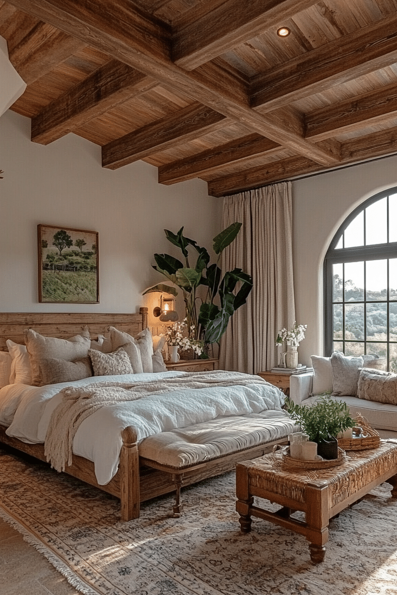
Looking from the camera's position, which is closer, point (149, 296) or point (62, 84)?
point (62, 84)

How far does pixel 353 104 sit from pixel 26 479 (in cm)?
425

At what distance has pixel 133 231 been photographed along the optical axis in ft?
20.3

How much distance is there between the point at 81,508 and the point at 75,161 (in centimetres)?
386

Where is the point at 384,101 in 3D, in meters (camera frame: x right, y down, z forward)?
(1.61, -1.70, 4.27)

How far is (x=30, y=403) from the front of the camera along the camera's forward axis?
4.06 m

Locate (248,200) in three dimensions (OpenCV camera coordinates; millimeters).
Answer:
(679, -1303, 6664)

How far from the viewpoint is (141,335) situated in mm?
5528

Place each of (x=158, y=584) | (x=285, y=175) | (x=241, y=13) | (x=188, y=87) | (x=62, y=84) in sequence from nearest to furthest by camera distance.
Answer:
(x=158, y=584), (x=241, y=13), (x=188, y=87), (x=62, y=84), (x=285, y=175)

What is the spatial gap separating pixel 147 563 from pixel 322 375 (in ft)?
10.1

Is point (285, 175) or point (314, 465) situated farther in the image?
point (285, 175)

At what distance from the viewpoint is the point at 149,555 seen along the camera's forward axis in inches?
100

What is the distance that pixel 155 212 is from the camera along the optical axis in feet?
21.1

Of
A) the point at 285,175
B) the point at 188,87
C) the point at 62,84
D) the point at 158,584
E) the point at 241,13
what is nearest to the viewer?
the point at 158,584

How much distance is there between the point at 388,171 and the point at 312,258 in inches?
51.3

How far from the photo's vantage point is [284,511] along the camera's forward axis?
2.78m

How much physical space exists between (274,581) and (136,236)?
461cm

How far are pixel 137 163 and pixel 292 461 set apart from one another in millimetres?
4598

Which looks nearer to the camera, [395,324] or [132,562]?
[132,562]

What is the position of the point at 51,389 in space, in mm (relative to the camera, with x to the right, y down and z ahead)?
(-1236, 777, 4156)

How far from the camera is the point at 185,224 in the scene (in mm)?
6748

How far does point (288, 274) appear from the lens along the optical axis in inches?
244

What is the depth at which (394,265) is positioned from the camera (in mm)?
5421
